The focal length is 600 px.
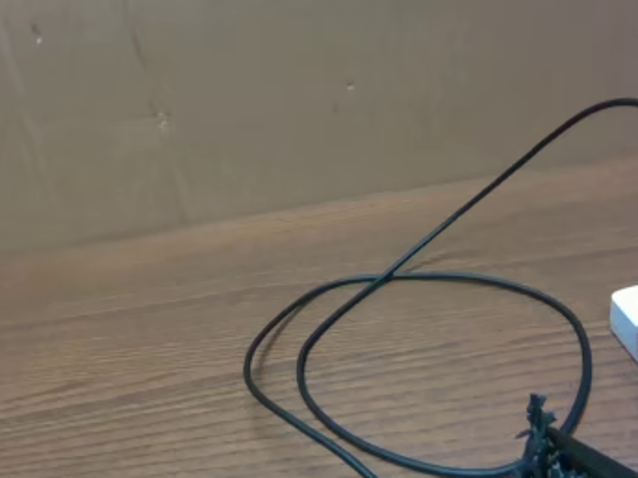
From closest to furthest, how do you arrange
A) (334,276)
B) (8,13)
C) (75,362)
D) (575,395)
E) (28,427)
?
(575,395)
(28,427)
(75,362)
(334,276)
(8,13)

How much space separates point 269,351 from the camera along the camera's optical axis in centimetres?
42.3

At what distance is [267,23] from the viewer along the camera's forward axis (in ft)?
1.84

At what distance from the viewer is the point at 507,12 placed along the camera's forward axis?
56.2 centimetres

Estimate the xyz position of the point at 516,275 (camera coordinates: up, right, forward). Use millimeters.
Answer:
(-26, 140, 460)

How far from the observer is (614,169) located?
0.59m

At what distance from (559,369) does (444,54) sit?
0.32 metres

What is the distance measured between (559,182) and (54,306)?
0.48m

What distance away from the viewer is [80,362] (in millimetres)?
445

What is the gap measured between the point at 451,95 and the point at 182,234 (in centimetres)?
30.0

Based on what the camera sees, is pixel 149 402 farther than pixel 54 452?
Yes

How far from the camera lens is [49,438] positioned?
1.223 ft

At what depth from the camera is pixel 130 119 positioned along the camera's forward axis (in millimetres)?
597

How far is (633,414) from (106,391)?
0.32 metres

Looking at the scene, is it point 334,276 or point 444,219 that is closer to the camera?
point 334,276

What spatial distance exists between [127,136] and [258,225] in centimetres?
16.6

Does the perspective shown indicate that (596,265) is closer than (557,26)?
Yes

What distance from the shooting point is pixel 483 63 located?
22.88 inches

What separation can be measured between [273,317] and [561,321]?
19.5 cm

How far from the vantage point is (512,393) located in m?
0.36

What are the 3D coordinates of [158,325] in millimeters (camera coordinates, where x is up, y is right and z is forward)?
(-70, -130, 475)

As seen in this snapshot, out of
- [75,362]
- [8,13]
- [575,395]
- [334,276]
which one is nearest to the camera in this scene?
[575,395]

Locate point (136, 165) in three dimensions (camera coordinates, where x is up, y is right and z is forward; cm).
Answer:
(7.8, -19.4, 61.8)
